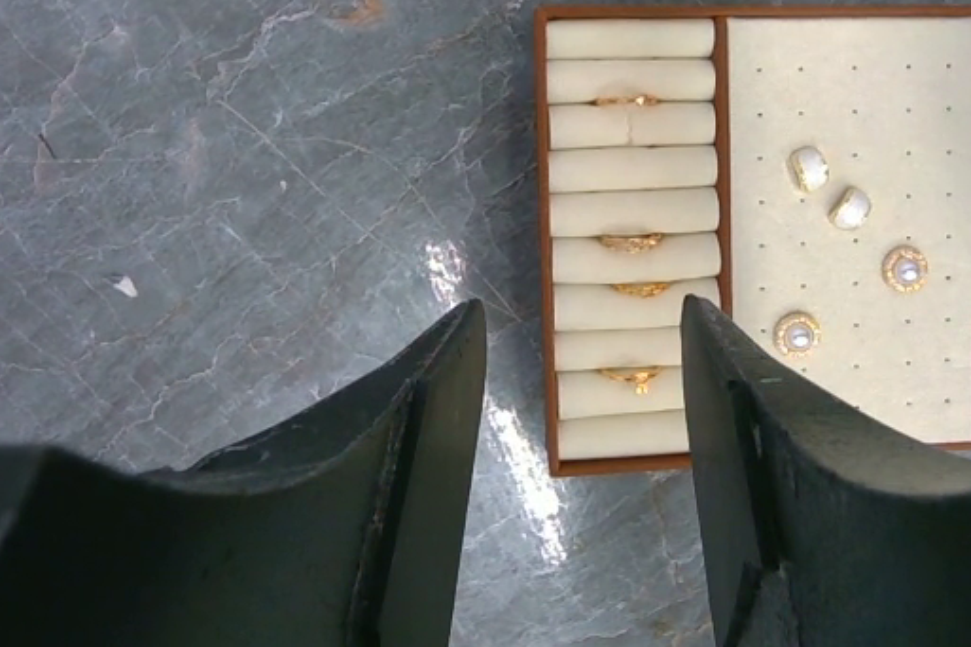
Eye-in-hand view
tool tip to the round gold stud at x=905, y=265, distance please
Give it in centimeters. About 15 centimetres.
